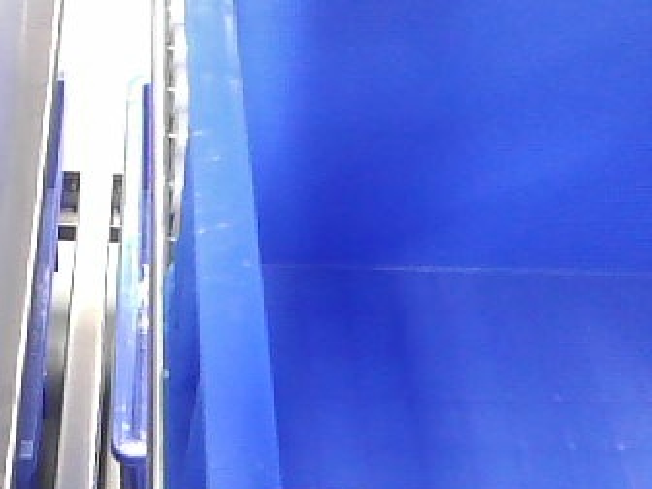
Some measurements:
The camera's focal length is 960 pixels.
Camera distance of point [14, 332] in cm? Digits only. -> 36.1
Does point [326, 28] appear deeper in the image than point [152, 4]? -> no
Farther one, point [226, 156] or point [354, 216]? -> point [354, 216]
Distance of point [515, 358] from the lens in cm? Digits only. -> 43.5
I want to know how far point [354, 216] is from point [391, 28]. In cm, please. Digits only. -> 9.9
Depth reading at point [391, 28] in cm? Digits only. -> 35.7
